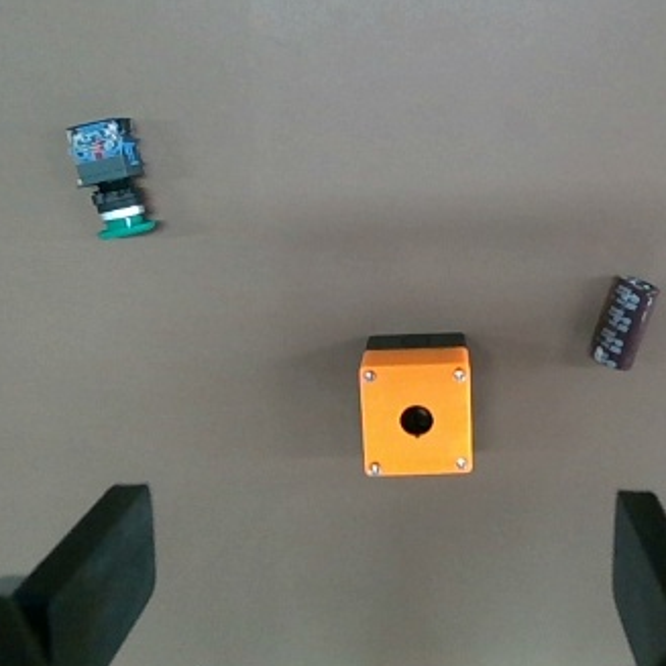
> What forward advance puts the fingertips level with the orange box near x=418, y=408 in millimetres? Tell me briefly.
The orange box: 357 mm.
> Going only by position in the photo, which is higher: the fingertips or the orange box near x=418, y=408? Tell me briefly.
The orange box near x=418, y=408 is higher in the photo.
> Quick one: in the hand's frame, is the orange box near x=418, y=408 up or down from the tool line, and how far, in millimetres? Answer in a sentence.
It's 107 mm down in the gripper's frame.
